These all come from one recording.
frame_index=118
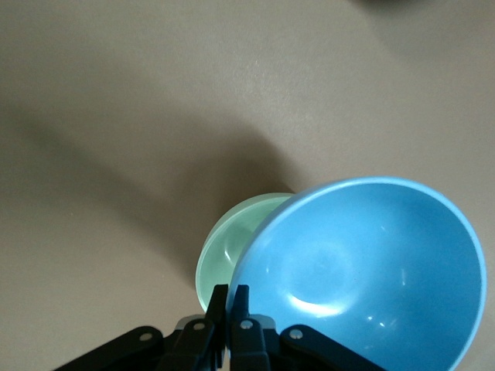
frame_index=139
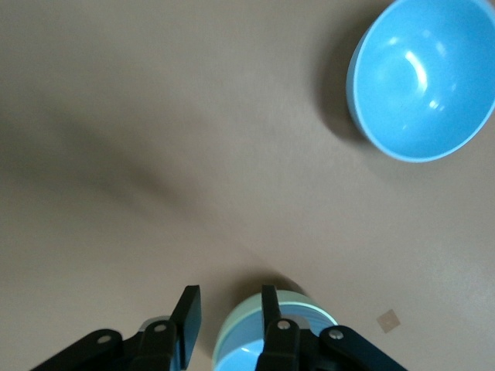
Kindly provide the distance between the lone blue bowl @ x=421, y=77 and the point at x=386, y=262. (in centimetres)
20.1

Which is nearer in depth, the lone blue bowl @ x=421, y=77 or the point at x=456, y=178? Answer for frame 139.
lone blue bowl @ x=421, y=77

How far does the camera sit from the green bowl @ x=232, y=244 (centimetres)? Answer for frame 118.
25.7

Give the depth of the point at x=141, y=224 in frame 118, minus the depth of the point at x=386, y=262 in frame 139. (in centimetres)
-8.3

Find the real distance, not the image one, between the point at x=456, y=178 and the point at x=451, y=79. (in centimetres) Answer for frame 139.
11.2

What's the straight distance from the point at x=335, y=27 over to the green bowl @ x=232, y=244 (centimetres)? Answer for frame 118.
19.5

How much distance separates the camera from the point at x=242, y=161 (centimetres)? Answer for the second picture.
29.1

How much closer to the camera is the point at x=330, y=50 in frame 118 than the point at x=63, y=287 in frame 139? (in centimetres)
6.4

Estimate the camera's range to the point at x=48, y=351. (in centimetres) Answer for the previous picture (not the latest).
28.7

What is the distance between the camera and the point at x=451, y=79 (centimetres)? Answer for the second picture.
27.3

